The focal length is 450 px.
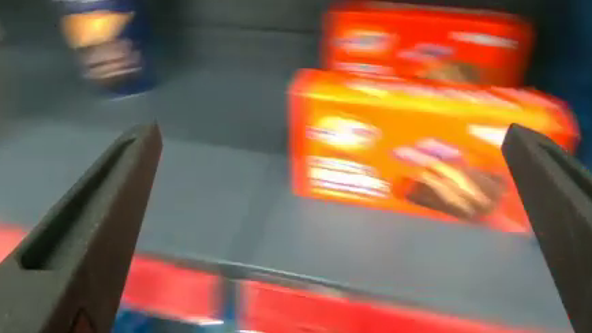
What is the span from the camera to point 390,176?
1.057ft

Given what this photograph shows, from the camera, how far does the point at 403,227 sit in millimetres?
333

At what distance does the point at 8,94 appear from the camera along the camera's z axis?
1.623ft

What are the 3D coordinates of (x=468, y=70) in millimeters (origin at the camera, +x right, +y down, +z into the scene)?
(160, -89, 406)

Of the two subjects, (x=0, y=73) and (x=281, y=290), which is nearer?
(x=281, y=290)

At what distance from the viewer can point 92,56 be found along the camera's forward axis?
18.33 inches

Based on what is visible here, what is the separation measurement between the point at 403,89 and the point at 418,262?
120 mm

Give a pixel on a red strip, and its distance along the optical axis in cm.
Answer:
[416, 322], 29.2 cm

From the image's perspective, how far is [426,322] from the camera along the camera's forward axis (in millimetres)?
290

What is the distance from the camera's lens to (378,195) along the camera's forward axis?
33.7 centimetres

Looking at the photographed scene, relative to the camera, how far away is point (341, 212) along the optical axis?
346 mm

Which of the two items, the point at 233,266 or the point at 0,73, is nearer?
the point at 233,266

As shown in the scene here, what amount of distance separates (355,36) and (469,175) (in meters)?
0.185

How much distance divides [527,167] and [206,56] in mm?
467

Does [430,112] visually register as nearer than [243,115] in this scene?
Yes

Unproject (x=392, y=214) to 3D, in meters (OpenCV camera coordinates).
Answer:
(0.074, 0.037, 0.341)

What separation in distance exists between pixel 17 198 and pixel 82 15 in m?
0.187

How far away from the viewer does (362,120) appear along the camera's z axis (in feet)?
0.981
